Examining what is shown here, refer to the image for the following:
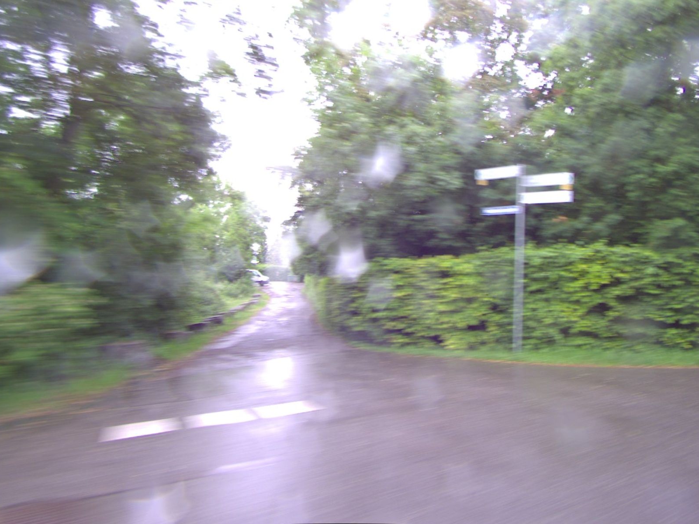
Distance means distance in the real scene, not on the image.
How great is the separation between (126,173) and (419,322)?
23.3 feet

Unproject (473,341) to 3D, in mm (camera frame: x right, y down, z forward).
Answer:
(2766, 1713, 9613)

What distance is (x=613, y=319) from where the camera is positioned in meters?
8.81

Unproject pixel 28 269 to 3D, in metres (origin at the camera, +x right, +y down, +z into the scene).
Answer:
(-4.91, 0.10, 6.54)

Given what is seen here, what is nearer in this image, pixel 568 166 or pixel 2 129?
pixel 2 129

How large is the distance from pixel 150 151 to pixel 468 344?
8.15m

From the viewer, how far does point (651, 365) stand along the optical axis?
7278mm

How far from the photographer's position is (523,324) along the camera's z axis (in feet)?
29.0

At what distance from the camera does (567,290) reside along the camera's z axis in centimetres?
861

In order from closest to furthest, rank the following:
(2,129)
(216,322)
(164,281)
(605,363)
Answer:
(2,129)
(605,363)
(164,281)
(216,322)

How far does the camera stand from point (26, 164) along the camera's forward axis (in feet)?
21.0

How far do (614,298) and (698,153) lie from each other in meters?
3.67

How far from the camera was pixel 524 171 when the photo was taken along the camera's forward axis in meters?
10.4

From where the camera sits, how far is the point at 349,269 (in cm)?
1247

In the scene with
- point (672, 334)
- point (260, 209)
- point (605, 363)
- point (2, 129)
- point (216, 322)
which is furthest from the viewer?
point (260, 209)

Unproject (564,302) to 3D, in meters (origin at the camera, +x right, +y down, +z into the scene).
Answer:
(4.27, 0.78, 8.58)

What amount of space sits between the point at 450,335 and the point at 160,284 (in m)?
8.68

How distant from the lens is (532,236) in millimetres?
10526

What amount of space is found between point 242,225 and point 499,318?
38.7 m

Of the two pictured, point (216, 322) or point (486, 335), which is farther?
point (216, 322)

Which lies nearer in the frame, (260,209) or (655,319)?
(655,319)

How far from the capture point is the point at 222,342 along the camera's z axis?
12.4 metres

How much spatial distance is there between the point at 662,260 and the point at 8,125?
1063cm
